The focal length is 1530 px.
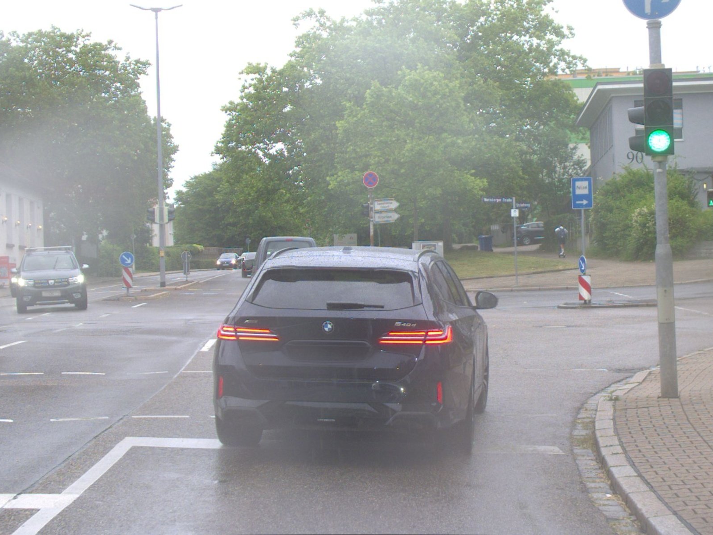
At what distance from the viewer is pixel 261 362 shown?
10192mm

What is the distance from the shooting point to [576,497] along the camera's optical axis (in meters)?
9.40

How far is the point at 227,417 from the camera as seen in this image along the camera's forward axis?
400 inches

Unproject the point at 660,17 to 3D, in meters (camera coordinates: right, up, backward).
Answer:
(2.86, 2.34, -14.37)

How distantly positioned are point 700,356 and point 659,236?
144ft

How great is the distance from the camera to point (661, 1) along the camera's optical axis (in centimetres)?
1440

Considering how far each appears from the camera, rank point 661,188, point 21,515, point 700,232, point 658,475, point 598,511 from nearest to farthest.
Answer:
point 21,515
point 598,511
point 658,475
point 700,232
point 661,188

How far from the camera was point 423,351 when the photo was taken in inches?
396

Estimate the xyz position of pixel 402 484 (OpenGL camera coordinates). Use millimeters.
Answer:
(297, -1396, -9898)

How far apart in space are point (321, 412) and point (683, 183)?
58.7 m

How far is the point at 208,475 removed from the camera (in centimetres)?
1008

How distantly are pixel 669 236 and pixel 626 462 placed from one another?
5304cm

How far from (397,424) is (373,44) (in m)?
65.3

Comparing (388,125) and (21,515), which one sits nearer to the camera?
(21,515)

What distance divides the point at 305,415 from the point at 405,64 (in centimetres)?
6871

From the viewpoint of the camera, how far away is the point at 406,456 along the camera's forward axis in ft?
32.7

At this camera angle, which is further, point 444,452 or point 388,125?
point 388,125

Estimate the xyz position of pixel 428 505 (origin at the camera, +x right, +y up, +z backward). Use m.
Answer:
(0.46, -1.54, -9.94)

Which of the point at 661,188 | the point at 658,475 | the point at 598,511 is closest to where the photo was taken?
the point at 598,511

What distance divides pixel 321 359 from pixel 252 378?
1.77 feet

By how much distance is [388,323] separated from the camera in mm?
10070

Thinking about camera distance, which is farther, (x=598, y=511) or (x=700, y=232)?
(x=700, y=232)

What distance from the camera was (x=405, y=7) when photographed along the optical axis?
76.8 meters
